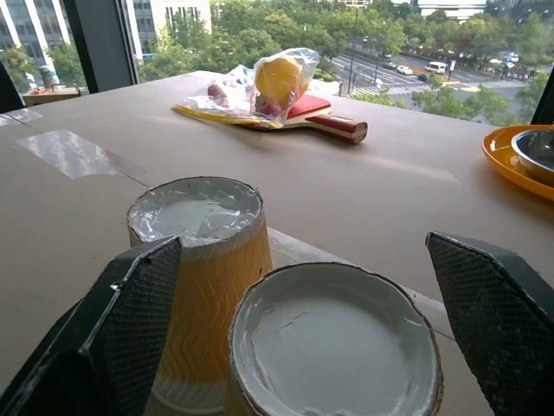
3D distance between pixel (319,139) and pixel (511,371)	410 millimeters
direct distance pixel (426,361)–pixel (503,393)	17 millimeters
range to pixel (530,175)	329 millimeters
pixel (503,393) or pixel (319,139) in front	pixel (503,393)
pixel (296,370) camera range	86 millimeters
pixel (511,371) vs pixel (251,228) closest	pixel (511,371)
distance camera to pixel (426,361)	84 millimeters
